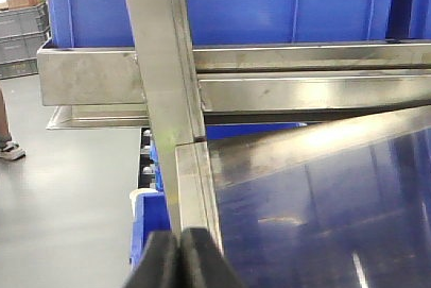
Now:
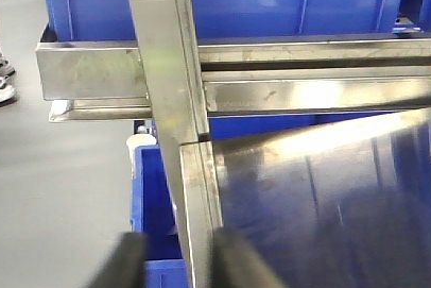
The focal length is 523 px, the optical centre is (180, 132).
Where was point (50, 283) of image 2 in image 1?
out of view
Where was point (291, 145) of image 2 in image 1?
[286, 140]
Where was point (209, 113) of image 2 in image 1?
[205, 114]
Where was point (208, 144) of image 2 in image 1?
[204, 143]
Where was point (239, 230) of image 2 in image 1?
[232, 202]
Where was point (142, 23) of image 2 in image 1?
[139, 18]
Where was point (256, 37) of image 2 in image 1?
[250, 46]
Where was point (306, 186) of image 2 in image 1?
[301, 167]
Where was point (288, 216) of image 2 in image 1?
[282, 189]
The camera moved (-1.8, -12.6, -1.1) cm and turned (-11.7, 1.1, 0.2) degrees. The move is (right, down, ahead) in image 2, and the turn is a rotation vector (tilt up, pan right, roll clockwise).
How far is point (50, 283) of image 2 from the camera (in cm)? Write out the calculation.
Match in image 1: out of view, so can't triangulate
Depth by eye ≈ 152.6 cm
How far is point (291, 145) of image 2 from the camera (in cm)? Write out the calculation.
Match in image 1: (286, 140)
Lens distortion: small
Corrected for the turn = (286, 140) rotated by (11.7, -1.1, -0.2) degrees = (277, 32)
Disparity in y = 32 − 145 = -113 px
Pixels from centre = 32 − 132 = -100 px
Depth = (focal length × move down − pixels from centre × move ahead) / disparity = (523 × (-12.6) − (-100) × (-1.1)) / (-113) = (-6589.8 − 110) / (-113) = -6699.8 / (-113) = 59.3 cm
